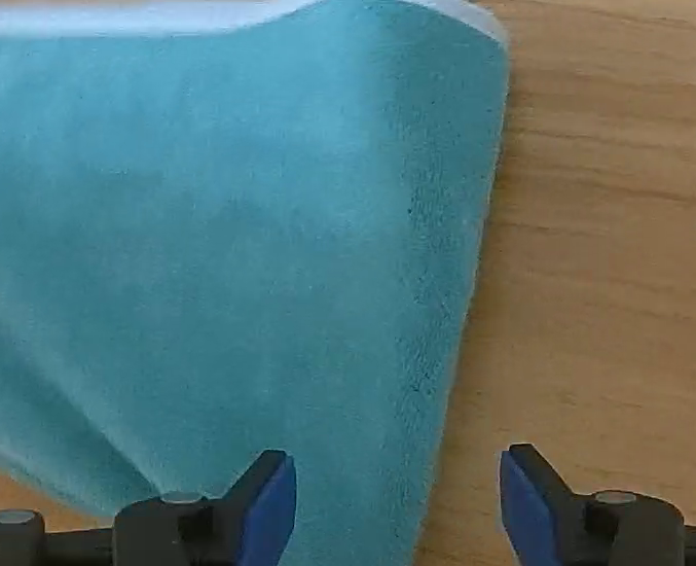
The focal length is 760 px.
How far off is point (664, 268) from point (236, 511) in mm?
130

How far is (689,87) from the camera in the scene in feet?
0.63

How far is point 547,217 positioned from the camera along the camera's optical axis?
0.650ft

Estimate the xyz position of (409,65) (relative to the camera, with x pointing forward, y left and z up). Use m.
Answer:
(0.201, -0.016, 0.058)

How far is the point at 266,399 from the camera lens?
8.13 inches

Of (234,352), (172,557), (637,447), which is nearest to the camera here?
(172,557)

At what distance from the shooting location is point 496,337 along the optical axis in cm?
19.4

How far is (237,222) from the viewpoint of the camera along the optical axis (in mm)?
223

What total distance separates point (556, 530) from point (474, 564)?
94 millimetres

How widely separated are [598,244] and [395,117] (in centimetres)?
6.3

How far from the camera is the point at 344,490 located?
19.0 centimetres

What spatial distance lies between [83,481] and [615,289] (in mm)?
166

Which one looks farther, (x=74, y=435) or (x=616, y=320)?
(x=74, y=435)

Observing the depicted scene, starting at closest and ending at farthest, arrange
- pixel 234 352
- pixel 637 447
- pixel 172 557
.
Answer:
pixel 172 557
pixel 637 447
pixel 234 352

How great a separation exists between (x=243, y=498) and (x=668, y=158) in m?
0.15

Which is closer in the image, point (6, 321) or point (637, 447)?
point (637, 447)

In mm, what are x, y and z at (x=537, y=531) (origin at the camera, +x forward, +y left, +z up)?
(99, -25, -34)

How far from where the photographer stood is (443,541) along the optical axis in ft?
0.60

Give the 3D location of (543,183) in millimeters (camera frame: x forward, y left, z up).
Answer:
(201, -52, 27)

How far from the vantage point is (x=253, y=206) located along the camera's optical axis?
0.726 feet

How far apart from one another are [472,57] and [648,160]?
0.181ft

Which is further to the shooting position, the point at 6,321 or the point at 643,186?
the point at 6,321

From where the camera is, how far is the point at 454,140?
0.20 meters
